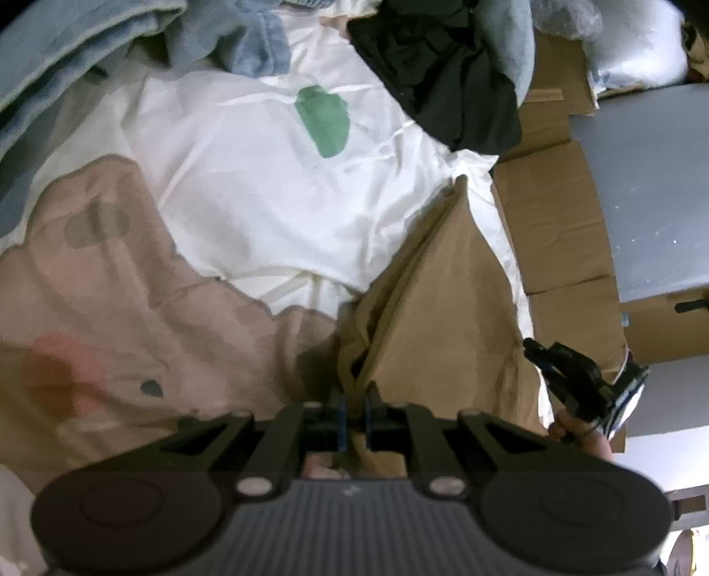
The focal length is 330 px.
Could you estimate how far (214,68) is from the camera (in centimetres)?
15.0

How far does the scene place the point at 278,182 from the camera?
172 mm

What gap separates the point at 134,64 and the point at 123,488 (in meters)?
0.20

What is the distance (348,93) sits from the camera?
228 millimetres

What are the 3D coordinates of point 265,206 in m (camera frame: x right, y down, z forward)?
(-0.044, -0.055, 0.167)

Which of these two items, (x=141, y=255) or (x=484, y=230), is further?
(x=484, y=230)

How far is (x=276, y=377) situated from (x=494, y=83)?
42.3 cm

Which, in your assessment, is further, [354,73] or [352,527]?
[354,73]

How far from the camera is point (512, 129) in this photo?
369 mm

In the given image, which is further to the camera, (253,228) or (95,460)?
(253,228)

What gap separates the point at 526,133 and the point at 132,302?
2.388ft

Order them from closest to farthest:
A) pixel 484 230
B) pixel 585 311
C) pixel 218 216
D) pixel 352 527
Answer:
pixel 352 527 → pixel 218 216 → pixel 484 230 → pixel 585 311

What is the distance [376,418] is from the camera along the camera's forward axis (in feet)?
0.34

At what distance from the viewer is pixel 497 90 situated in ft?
1.05

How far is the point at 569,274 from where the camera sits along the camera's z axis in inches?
22.97

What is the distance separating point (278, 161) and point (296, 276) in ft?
0.22

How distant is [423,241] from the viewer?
252mm

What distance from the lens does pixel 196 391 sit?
131 mm

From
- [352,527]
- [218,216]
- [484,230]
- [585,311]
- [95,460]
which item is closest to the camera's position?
[352,527]

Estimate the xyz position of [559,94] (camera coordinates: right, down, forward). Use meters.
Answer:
(0.419, -0.425, 0.445)

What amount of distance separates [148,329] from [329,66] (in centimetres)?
24.3

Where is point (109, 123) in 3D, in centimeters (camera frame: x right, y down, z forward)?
(-11.5, -9.0, 10.9)

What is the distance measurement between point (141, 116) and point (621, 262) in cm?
80.7
